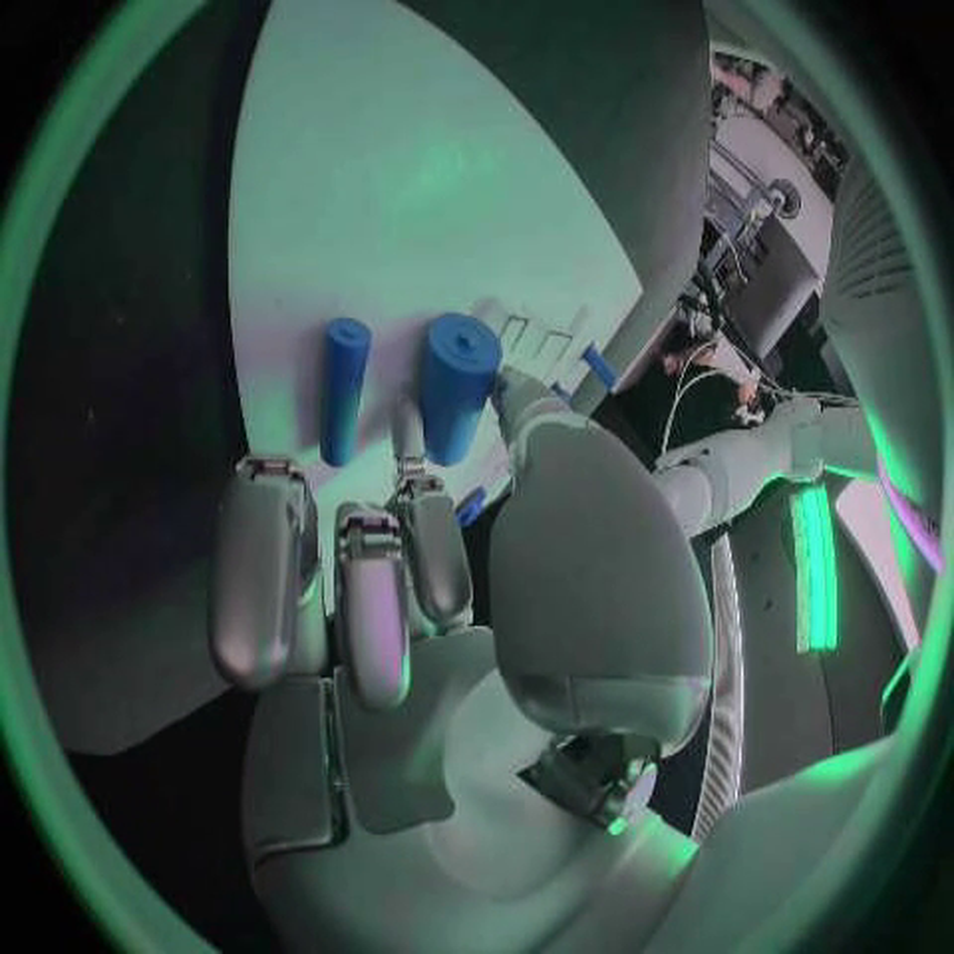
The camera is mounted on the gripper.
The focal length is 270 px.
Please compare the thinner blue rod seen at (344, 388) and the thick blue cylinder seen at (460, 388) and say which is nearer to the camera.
the thinner blue rod

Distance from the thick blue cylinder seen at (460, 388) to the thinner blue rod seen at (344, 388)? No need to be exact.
~4 centimeters

